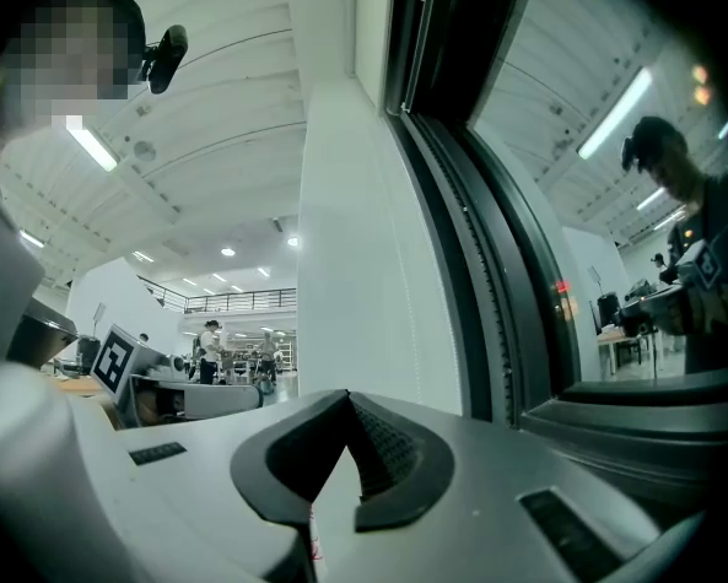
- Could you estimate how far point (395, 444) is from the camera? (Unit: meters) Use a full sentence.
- Along the camera's viewing axis, point (395, 444) is 0.064 m out.
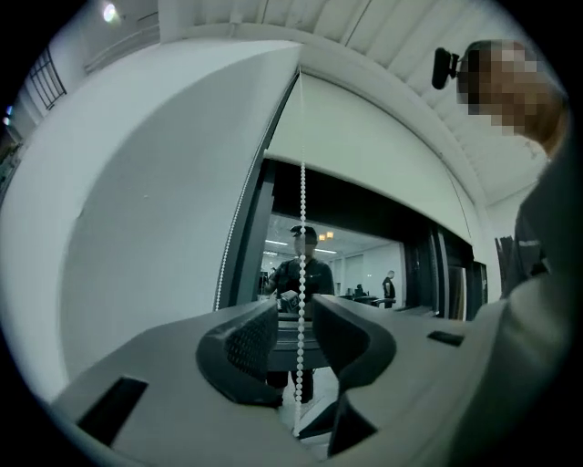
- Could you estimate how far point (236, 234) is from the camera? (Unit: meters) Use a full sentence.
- Along the camera's viewing axis, point (236, 234) is 0.264 m out.
